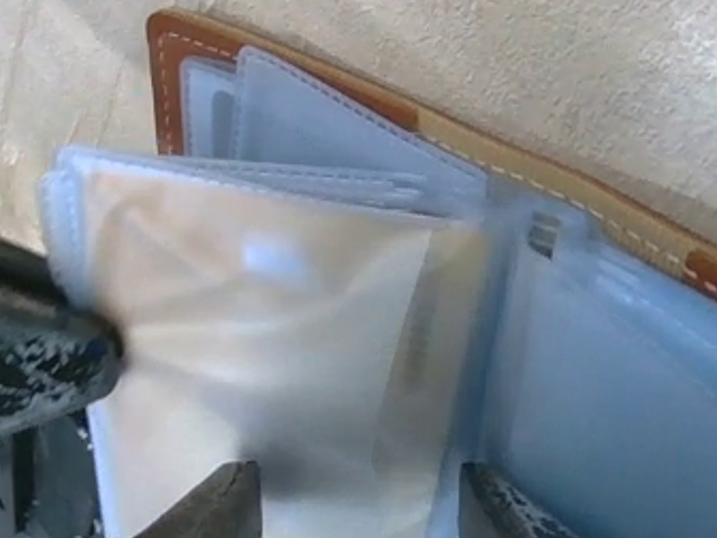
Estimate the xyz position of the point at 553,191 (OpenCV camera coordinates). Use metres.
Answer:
(0.025, -0.010, 0.120)

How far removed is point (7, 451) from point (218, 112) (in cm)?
18.5

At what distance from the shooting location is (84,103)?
0.659 feet

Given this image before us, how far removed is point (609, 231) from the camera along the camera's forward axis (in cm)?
11.5

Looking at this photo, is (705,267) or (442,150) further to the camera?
(442,150)

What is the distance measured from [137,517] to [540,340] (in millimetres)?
76

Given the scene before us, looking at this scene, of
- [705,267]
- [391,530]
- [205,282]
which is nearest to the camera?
[705,267]

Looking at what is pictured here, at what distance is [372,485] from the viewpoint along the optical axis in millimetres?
143

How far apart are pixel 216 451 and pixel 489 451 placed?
0.04 m

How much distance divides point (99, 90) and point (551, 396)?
11.9cm

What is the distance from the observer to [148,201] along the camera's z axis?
0.404 feet

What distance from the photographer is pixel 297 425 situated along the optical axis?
13.8 cm

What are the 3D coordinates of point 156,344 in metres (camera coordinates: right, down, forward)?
(-0.029, 0.011, 0.135)

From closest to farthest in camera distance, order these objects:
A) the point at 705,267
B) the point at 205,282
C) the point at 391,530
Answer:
1. the point at 705,267
2. the point at 205,282
3. the point at 391,530

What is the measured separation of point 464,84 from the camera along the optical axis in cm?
12.6

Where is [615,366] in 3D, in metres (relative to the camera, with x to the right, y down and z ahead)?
(0.033, 0.012, 0.117)

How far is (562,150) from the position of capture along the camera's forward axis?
11.8 cm

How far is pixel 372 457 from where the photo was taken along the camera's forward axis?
140 millimetres

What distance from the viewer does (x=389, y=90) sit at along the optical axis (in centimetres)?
13.5

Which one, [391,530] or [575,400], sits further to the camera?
[391,530]

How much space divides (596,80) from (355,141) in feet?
0.13
